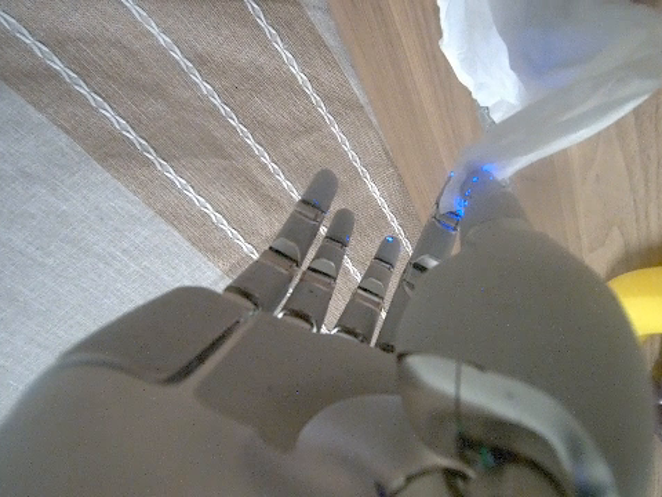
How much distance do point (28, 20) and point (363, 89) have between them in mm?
375

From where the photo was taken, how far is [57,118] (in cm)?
41.2

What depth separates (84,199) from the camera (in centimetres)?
44.1

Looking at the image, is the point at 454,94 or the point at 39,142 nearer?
the point at 454,94

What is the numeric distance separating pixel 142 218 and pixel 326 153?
0.878 ft

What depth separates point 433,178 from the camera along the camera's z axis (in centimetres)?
40.5

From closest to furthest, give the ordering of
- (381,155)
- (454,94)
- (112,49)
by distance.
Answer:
1. (454,94)
2. (112,49)
3. (381,155)

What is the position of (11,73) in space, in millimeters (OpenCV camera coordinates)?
(-342, -174, 393)

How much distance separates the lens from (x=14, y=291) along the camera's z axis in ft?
1.50

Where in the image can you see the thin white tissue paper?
(552,69)

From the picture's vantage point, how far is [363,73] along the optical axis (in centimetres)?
43.2

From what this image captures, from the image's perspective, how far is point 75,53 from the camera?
0.40 m

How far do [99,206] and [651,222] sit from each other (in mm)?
561

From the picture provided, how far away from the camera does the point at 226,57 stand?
423mm

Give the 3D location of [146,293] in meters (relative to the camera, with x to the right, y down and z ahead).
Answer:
(-0.265, 0.062, 0.491)

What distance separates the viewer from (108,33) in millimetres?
396

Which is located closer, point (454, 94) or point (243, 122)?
point (454, 94)

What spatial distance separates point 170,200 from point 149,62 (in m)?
0.15
